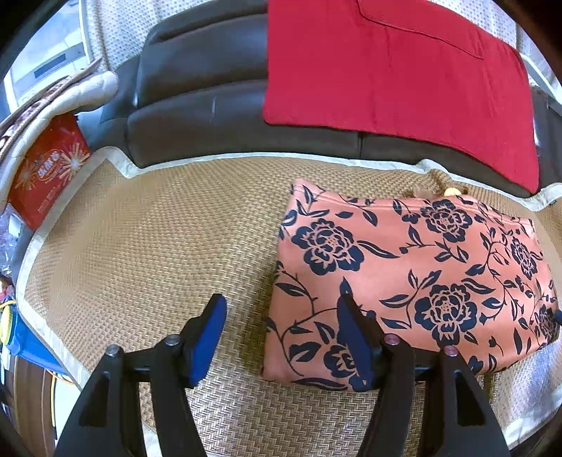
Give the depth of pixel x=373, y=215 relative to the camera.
24.9 cm.
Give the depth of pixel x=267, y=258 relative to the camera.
23.4 cm.
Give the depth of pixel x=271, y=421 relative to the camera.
13.4 cm.
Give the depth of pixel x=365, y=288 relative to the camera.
19.1 cm.
